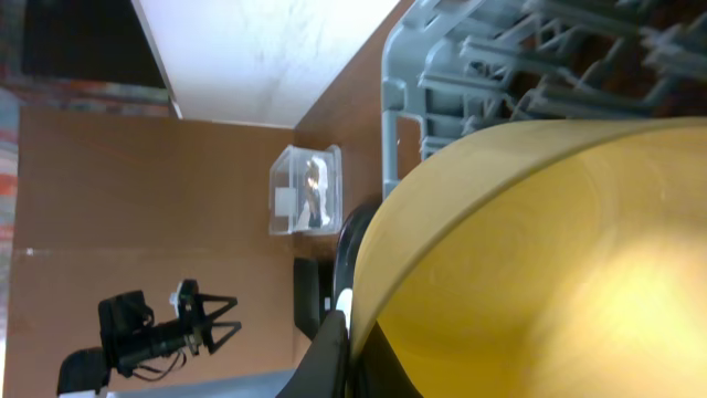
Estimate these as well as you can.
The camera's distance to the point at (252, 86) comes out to 87.9 centimeters.
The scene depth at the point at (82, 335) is 101.7 centimeters.
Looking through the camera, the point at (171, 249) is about 110.8 centimeters away.
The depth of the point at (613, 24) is 20.2 centimeters.
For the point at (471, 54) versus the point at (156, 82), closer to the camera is the point at (471, 54).
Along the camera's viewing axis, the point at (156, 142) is 111.6 centimeters out.
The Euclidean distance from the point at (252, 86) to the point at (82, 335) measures 86.1 centimeters.
